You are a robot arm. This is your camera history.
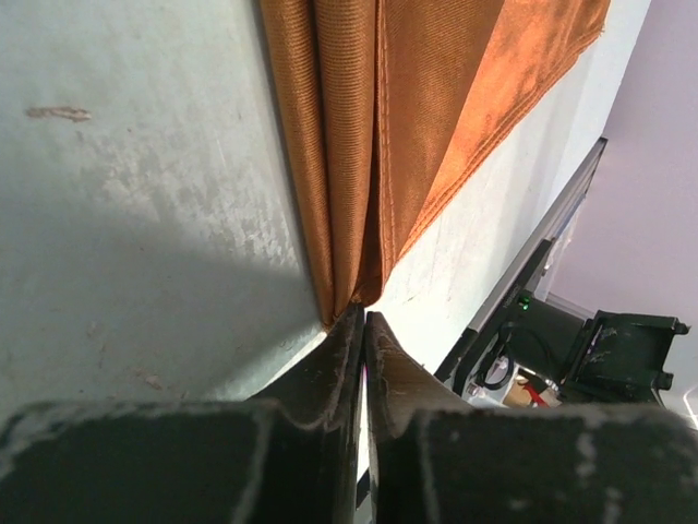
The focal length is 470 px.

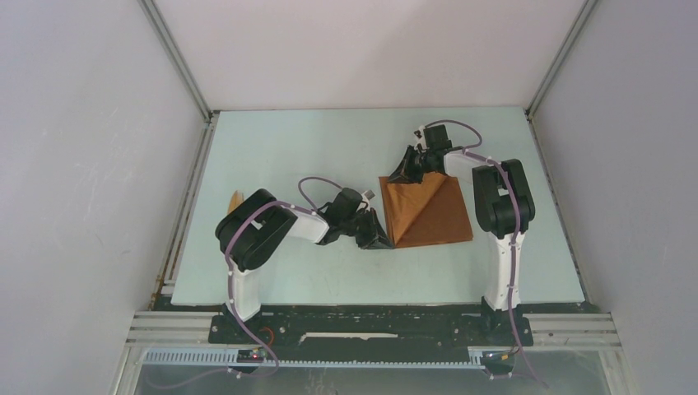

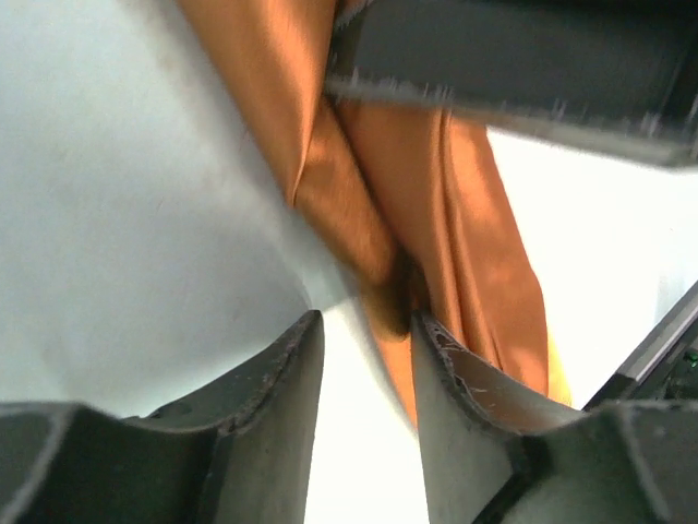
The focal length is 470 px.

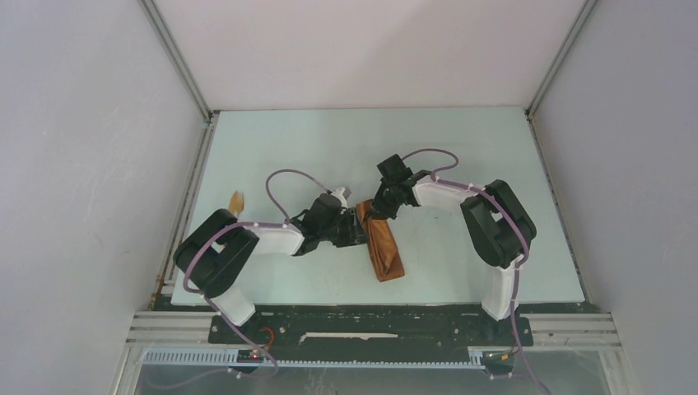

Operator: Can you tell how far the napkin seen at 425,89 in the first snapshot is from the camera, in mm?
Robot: about 136 mm
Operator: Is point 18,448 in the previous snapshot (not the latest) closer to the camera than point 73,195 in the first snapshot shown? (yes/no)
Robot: yes
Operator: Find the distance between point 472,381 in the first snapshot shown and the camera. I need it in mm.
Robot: about 390 mm
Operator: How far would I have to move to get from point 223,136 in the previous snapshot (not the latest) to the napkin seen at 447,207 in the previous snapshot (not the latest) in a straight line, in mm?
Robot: about 70 mm
